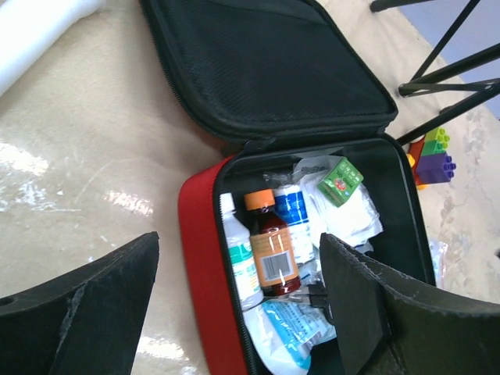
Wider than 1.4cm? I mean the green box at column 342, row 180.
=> Yes
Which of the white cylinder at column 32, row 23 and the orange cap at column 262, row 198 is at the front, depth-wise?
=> The white cylinder
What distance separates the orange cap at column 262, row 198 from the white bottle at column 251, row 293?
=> ~8.6cm
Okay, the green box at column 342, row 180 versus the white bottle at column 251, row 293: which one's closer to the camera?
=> The white bottle
